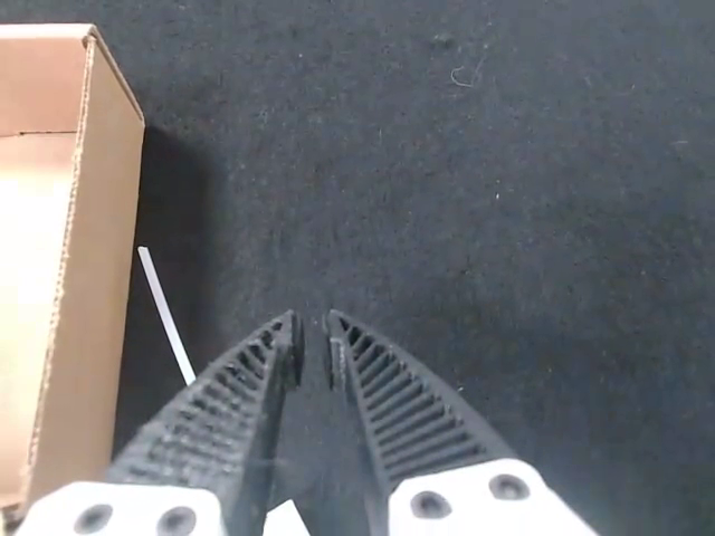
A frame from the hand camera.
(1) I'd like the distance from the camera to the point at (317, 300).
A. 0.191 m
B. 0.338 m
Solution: A
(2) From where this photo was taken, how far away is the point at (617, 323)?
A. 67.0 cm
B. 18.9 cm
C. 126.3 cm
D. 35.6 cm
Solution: B
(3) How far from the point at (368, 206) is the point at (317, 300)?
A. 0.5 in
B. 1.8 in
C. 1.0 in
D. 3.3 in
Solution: B
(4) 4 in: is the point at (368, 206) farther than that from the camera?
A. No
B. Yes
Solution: B
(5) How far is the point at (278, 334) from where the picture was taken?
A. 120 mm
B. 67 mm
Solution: A
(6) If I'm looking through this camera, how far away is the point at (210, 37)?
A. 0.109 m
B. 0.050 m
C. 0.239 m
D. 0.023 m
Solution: C
